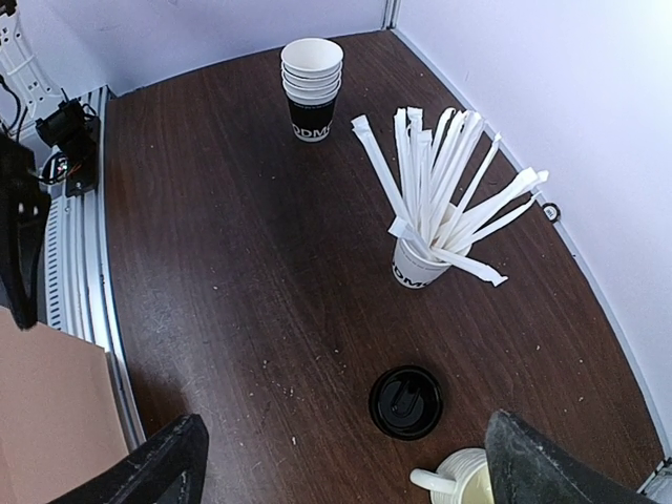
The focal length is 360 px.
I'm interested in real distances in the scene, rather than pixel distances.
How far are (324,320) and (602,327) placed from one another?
45.2 cm

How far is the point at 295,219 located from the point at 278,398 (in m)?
0.249

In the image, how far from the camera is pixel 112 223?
49.0 cm

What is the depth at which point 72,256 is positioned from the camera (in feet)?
1.501

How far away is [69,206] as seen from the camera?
49.5 cm

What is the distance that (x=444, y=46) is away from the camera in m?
0.677

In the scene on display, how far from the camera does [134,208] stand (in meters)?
0.504

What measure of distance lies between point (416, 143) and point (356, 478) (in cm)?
38.5

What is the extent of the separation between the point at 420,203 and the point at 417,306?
0.152 m

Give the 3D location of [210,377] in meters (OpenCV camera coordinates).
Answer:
(-0.163, 0.160, 0.407)

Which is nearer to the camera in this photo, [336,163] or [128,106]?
[336,163]

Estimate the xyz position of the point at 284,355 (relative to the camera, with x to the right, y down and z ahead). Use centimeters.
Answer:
(-7.1, 13.2, 42.8)

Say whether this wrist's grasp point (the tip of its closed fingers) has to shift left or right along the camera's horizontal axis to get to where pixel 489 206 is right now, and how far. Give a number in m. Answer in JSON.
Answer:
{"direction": "right", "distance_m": 0.152}

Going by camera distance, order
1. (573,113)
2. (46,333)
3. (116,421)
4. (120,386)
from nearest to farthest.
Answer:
(46,333) → (116,421) → (120,386) → (573,113)

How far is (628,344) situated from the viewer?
1.532ft

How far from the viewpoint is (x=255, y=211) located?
0.516 metres

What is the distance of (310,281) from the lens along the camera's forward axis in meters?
0.473

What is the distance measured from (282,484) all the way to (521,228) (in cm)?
51.5

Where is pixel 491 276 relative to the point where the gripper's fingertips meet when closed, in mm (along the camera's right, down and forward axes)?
(126, -32, 190)

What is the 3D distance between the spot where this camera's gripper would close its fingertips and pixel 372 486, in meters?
0.356

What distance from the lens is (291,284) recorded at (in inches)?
18.53

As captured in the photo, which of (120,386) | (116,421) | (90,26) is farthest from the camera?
(90,26)

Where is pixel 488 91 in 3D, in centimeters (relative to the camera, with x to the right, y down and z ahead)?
(29.3, -31.2, 61.8)

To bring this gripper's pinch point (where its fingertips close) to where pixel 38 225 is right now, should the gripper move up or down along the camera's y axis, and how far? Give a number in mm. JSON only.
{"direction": "up", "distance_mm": 69}

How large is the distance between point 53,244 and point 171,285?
0.837 ft

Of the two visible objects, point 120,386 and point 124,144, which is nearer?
point 120,386

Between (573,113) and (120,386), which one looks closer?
(120,386)
